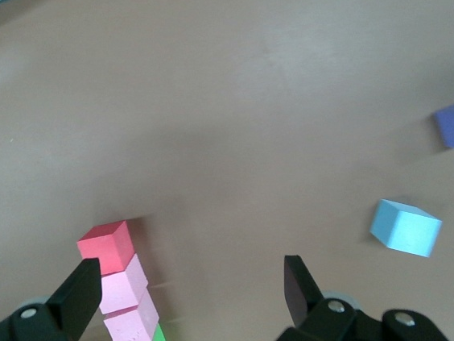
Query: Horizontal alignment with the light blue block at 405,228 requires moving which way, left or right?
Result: right
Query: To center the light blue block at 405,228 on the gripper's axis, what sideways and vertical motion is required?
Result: right by 29.4 centimeters; down by 9.0 centimeters
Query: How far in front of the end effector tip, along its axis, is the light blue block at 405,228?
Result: roughly 27.6 centimeters
